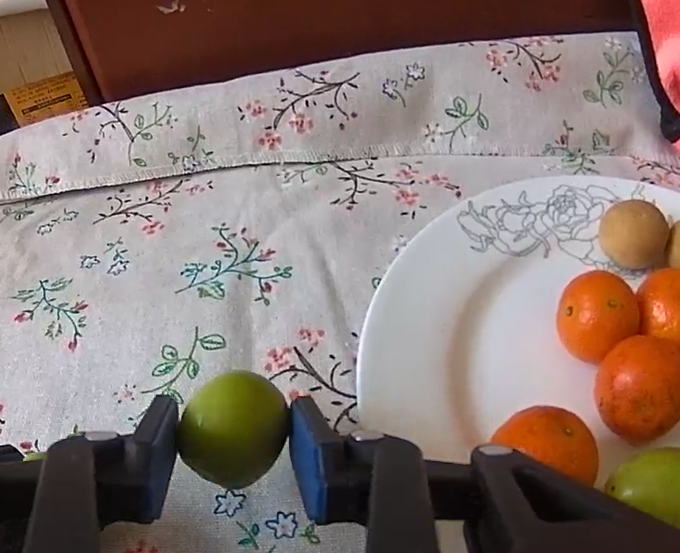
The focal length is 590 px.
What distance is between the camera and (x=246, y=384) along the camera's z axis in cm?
13.1

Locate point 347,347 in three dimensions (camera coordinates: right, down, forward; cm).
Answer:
(0.3, 2.5, 20.7)

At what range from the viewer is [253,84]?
283 mm

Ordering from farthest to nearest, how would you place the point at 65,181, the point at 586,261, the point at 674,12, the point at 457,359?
the point at 65,181
the point at 674,12
the point at 586,261
the point at 457,359

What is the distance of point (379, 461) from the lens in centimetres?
9.3

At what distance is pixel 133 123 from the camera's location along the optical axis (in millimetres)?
290

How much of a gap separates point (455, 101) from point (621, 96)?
97 millimetres

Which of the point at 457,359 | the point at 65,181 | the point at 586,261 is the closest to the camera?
the point at 457,359

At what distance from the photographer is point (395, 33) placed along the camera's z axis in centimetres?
29.5

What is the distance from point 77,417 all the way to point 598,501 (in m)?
0.182

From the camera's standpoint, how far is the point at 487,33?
0.295 m

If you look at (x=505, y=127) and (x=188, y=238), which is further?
(x=505, y=127)

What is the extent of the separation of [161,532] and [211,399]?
0.067m

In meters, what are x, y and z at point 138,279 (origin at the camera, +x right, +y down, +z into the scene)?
(-0.086, 0.001, 0.243)

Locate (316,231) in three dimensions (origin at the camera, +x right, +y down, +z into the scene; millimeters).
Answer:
(-10, -19, 253)

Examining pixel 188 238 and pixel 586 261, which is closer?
pixel 586 261

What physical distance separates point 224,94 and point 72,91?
25.5 cm

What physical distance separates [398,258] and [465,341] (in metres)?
0.040

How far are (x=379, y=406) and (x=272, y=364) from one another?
0.050 m

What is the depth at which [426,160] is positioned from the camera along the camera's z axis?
290 millimetres

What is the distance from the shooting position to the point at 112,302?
23.3 centimetres

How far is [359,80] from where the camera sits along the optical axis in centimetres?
27.8

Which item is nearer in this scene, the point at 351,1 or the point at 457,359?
the point at 457,359
